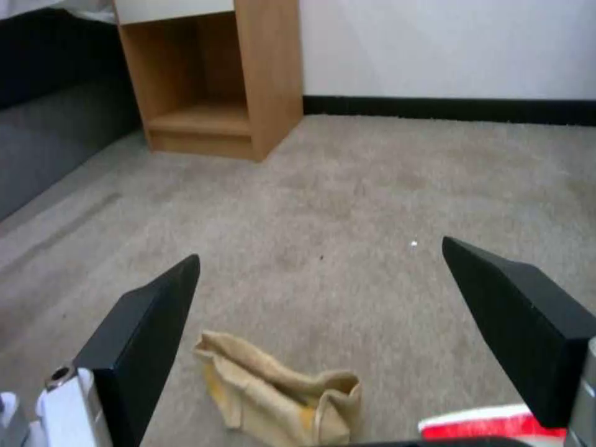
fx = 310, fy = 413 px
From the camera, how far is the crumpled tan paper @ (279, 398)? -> Depth: 11.4 inches.
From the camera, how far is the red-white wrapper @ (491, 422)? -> Depth: 11.0 inches.
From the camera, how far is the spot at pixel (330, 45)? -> Depth: 36.6 inches.
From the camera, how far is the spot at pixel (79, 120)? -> Depth: 35.4 inches.
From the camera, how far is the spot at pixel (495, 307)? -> Depth: 3.8 inches.
